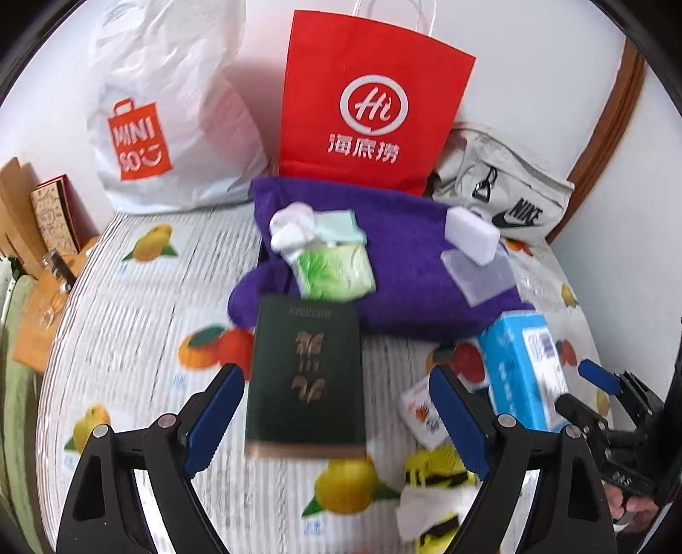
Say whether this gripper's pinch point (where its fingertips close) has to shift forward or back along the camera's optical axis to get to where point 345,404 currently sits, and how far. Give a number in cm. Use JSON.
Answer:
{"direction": "forward", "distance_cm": 3.0}

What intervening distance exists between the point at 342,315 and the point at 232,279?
141 millimetres

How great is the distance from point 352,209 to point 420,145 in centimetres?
13.7

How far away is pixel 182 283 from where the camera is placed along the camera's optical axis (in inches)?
9.94

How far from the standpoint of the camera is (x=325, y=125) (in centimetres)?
28.4

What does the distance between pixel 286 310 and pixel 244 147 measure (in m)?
0.230

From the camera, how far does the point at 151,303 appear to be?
0.755ft

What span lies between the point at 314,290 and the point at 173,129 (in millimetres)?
224

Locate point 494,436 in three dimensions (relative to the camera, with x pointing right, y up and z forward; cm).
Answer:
(4.9, -4.3, 6.2)

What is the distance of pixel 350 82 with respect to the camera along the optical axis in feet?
0.765

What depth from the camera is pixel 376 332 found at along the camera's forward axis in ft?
0.833

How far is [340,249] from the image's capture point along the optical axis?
25.4 cm

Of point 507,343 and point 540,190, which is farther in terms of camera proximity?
point 540,190

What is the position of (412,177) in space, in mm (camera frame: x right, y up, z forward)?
(112, 177, 350)

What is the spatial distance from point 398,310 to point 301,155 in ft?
0.810

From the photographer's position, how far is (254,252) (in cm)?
29.3

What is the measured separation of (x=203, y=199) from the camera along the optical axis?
28.5 centimetres

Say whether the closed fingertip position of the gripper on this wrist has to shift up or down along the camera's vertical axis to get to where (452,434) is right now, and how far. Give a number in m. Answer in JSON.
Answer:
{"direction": "down", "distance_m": 0.017}

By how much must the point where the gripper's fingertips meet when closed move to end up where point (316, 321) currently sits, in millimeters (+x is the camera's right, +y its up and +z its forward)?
(-15, 17, 59)

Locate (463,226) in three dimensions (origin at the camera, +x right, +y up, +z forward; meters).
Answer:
(0.173, 0.095, 0.318)

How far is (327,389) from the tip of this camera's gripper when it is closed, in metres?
0.042

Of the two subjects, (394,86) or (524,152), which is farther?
(524,152)

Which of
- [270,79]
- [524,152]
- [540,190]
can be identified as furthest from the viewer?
[540,190]

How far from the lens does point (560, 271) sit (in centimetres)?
44.1

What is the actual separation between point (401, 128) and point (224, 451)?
1.333 feet

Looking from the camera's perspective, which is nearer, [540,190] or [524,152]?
[524,152]

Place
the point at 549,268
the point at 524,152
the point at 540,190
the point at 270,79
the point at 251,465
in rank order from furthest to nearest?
1. the point at 549,268
2. the point at 540,190
3. the point at 524,152
4. the point at 270,79
5. the point at 251,465
